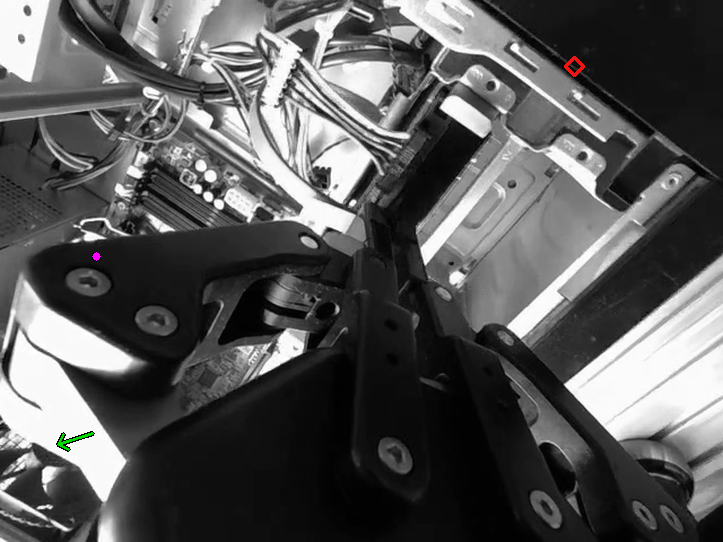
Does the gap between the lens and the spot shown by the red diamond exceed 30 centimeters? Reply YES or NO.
NO
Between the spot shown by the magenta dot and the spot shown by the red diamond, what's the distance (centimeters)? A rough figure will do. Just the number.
12
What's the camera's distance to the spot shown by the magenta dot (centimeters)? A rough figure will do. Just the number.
8
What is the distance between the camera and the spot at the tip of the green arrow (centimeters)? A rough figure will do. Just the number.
8
